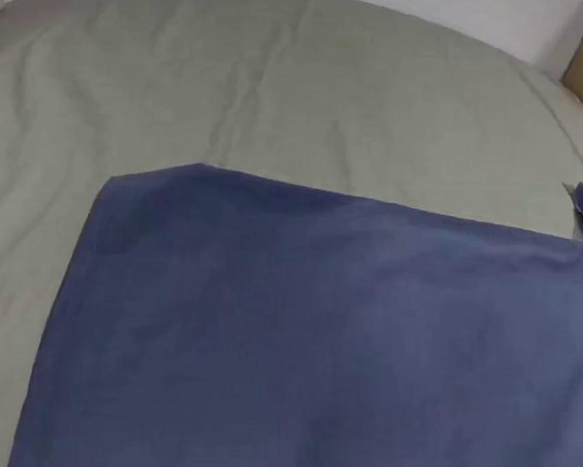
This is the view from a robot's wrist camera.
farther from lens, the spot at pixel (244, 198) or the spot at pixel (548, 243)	the spot at pixel (548, 243)
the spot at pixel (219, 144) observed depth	31 centimetres
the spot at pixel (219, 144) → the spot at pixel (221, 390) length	20 centimetres
